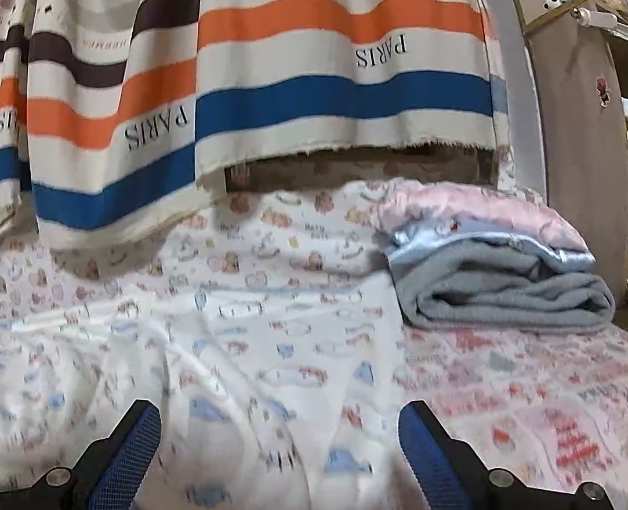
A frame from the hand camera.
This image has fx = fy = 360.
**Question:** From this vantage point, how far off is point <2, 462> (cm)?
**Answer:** 11.8 cm from the camera.

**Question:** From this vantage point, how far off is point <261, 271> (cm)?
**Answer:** 55.8 cm from the camera.

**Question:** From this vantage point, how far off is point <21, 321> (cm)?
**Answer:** 39.5 cm from the camera.

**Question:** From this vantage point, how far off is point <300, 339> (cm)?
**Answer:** 33.2 cm from the camera.

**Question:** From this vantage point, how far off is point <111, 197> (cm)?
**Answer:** 44.8 cm from the camera.

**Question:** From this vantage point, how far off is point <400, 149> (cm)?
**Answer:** 66.1 cm from the camera.

